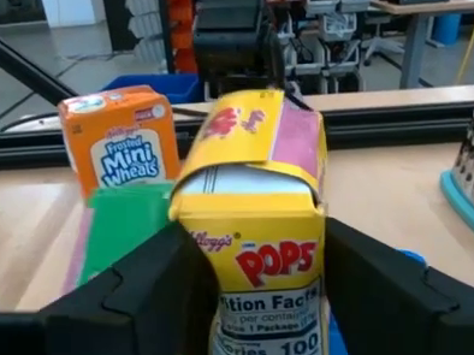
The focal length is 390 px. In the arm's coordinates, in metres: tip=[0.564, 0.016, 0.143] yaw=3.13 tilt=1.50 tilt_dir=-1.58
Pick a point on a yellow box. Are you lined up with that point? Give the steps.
Yellow box: at (246, 205)
Going straight down, the gripper lands at: (252, 232)
Gap right in the picture ≈ -0.002 m
Gap up in the picture ≈ -0.014 m (measured in the arm's xy plane; from this camera angle, the point appears above the landing spot)
Picture right, in the arm's axes = (cos(yaw), sin(yaw)) = (cos(3.13), sin(3.13)) = (-1.000, 0.012)
Picture up, in the arm's axes = (-sin(yaw), cos(yaw)) = (-0.012, -1.000)
Move = gap right × picture right + gap up × picture up = -0.002 × (-1.000, 0.012) + (-0.014) × (-0.012, -1.000) = (0.002, 0.014) m
Goal = tip + move = (0.564, 0.016) + (0.002, 0.014) = (0.566, 0.030) m
Length of the move = √(0.002² + 0.014²) = 0.014 m
Lined up (within 0.02 m)? 0.014 < 0.02, so yes
